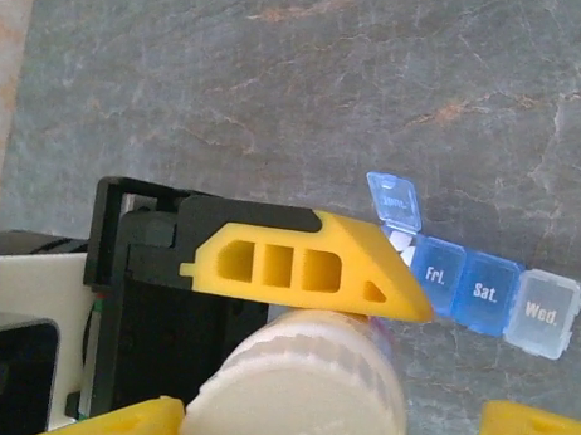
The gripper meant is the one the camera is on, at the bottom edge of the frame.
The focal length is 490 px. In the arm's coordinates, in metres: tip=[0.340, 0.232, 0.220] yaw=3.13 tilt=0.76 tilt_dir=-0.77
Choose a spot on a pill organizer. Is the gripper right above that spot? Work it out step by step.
Pill organizer: pixel (499, 298)
Where the gripper would land: (335, 423)
Gap right in the picture ≈ -0.020 m (measured parallel to the ground, though from here the point appears right of the landing spot)
Gap up in the picture ≈ 0.010 m
Picture right, in the arm's axes = (cos(yaw), sin(yaw)) = (cos(3.13), sin(3.13)) = (-1.000, 0.012)
Picture up, in the arm's axes = (-sin(yaw), cos(yaw)) = (-0.012, -1.000)
Move = gap right * picture right + gap up * picture up = -0.020 * (-1.000, 0.012) + 0.010 * (-0.012, -1.000) = (0.020, -0.010) m
Target = tip + move = (0.340, 0.232) + (0.020, -0.010) = (0.360, 0.222) m
Length of the move = sqrt(0.020^2 + (-0.010)^2) = 0.022 m
Lined up (within 0.02 m)? 0.022 >= 0.02, so no
